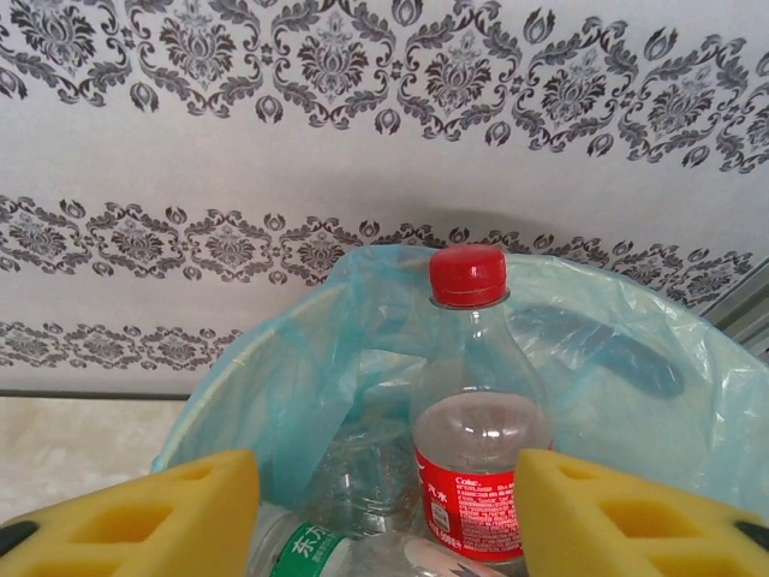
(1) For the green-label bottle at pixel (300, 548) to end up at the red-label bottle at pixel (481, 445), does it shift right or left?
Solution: Right.
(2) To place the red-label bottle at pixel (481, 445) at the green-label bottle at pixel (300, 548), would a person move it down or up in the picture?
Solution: Down.
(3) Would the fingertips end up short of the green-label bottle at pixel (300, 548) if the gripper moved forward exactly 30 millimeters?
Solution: Yes.
